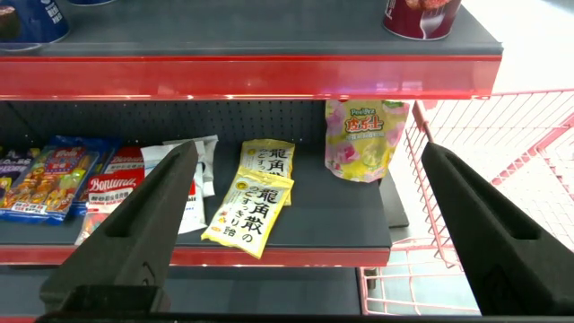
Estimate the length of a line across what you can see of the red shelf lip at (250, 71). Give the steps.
True size ≈ 3.9 cm
Edges: (250, 55), (250, 98)
Size in the image = 98 - 55 = 43 px
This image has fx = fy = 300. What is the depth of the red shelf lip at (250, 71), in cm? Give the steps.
Depth = focal length * true size / size in the image = 300 * 3.9 / 43 = 27.2 cm
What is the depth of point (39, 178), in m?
0.684
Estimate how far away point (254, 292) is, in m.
0.909
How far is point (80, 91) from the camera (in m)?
0.292
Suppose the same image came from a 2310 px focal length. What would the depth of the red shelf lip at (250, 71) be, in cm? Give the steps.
Depth = focal length * true size / size in the image = 2310 * 3.9 / 43 = 209.5 cm
